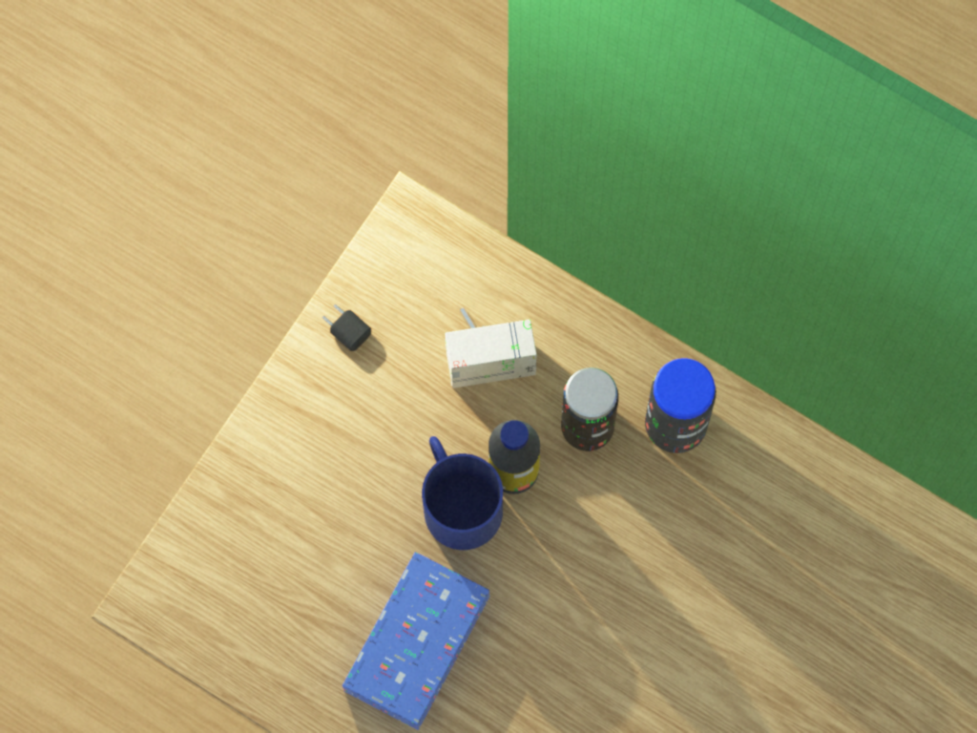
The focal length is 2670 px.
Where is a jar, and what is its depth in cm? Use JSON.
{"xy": [680, 406], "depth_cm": 288.8}
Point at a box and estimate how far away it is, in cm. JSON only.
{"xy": [416, 640], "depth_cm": 293.2}
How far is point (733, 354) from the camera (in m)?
3.873
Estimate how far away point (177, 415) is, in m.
3.981
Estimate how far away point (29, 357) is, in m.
4.008
